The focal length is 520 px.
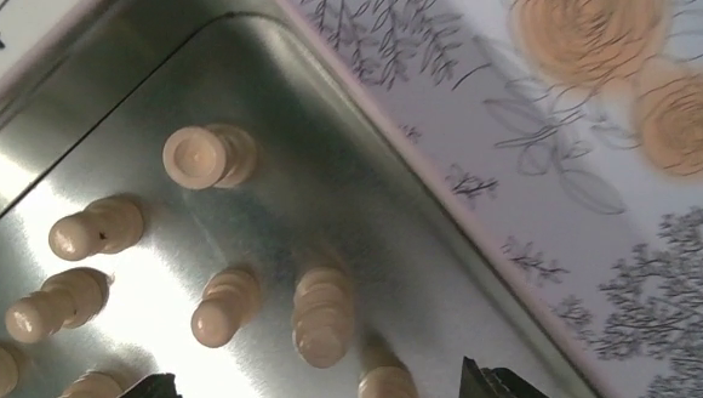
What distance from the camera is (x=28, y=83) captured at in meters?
0.142

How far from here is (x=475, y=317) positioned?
149 mm

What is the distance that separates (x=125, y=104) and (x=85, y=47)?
0.063 ft

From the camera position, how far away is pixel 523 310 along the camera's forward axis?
0.493ft

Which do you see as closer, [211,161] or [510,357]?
[211,161]

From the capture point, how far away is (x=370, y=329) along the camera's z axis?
0.148 meters

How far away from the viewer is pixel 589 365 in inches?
6.08

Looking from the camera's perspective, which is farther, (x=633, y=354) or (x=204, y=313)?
(x=633, y=354)

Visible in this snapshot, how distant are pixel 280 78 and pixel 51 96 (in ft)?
0.214

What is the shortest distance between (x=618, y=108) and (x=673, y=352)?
2.86 inches

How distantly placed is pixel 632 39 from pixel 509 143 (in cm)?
4.2

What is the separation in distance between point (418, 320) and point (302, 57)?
8.0 cm

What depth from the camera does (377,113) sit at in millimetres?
145

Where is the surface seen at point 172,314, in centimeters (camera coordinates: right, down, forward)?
(-5.2, 3.3, 14.6)

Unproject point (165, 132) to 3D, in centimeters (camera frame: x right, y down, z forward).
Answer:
(-5.2, -1.8, 14.2)

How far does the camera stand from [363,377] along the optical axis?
149 mm

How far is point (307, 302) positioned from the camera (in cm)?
12.3

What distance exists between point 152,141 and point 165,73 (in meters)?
0.019

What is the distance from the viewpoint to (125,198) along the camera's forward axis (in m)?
0.143

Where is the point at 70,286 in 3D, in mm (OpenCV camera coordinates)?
(-76, 24, 135)
